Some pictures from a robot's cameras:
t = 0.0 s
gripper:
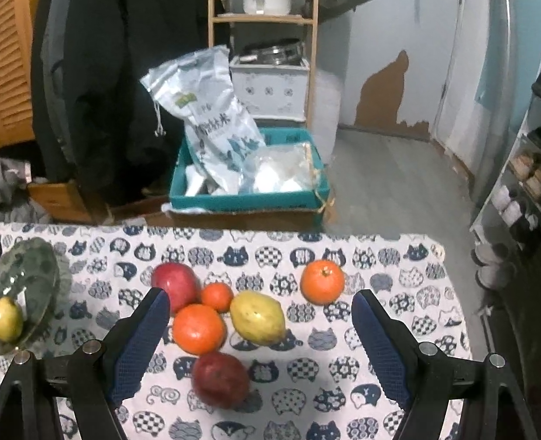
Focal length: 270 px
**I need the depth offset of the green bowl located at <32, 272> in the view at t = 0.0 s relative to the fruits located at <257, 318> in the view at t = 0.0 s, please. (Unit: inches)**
2.7in

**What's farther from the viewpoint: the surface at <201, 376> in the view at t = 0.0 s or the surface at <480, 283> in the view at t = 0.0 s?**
the surface at <480, 283> in the view at t = 0.0 s

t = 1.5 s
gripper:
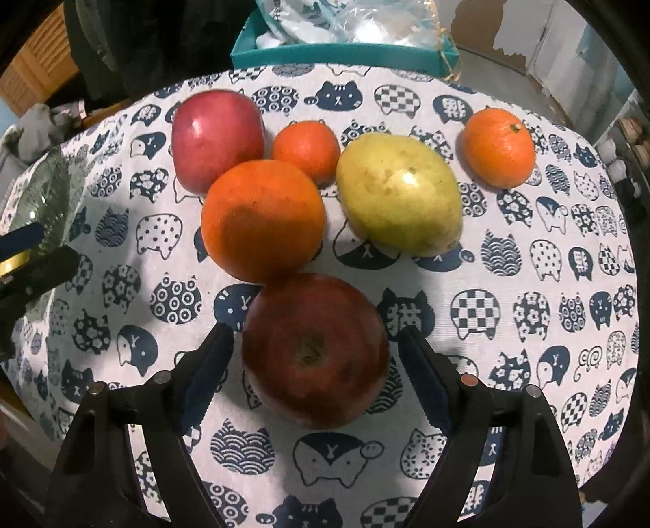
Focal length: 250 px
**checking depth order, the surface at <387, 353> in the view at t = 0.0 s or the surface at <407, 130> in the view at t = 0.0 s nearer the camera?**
the surface at <387, 353> in the view at t = 0.0 s

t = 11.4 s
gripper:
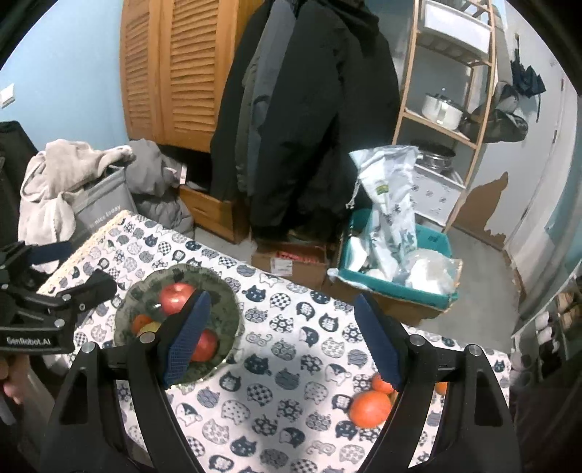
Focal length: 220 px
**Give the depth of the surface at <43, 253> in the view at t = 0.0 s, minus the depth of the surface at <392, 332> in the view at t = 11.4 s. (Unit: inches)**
12.5in

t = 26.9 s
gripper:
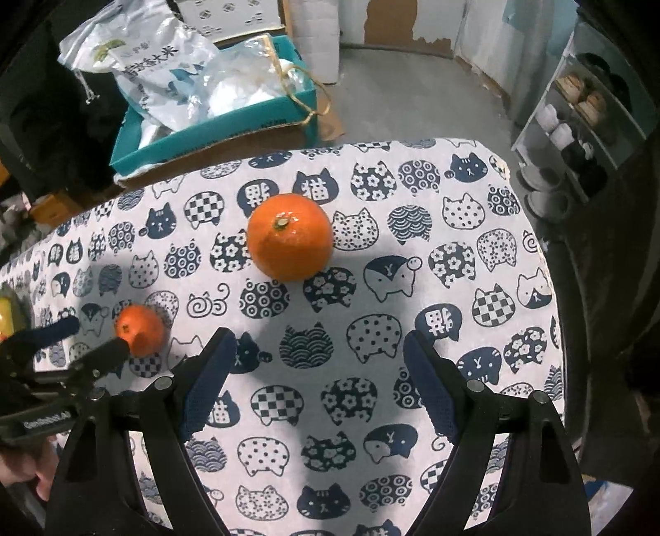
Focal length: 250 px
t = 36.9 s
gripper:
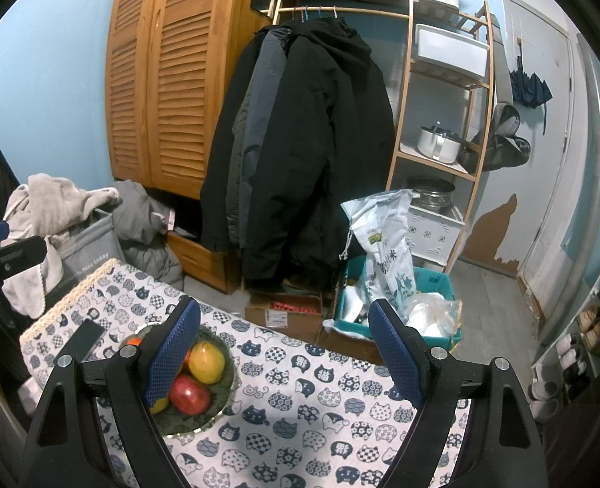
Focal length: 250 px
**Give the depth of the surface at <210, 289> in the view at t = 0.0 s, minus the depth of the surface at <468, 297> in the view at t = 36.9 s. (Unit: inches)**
-33.5in

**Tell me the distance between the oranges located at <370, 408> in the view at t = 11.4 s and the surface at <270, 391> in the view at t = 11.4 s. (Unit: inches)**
6.2in

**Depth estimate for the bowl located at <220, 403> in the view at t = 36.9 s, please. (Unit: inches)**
13.2in

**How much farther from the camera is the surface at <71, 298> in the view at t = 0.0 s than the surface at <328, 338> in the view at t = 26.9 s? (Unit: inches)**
5.6in

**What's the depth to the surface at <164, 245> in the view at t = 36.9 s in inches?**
39.1in

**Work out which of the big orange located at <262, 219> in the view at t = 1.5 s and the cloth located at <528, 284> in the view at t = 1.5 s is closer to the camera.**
the big orange

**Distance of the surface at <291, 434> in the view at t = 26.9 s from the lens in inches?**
6.4in

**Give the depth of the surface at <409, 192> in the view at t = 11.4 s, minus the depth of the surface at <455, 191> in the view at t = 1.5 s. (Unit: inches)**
18.2in

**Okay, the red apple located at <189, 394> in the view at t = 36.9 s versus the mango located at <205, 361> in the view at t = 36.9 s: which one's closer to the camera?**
the red apple

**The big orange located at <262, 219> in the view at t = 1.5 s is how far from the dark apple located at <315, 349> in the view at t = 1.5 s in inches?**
2.3in

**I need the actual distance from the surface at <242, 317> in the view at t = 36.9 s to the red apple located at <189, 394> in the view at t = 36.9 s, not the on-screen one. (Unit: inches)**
26.4in

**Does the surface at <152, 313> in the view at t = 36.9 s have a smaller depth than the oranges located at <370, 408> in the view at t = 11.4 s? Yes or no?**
no

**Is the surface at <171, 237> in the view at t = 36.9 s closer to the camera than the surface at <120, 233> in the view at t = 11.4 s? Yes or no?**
no

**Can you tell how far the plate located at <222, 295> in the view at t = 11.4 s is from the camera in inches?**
16.6in

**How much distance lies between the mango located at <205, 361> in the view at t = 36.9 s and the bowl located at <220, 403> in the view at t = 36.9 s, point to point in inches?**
3.1in

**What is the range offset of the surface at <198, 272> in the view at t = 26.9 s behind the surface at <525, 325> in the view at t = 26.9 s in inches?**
2.2in

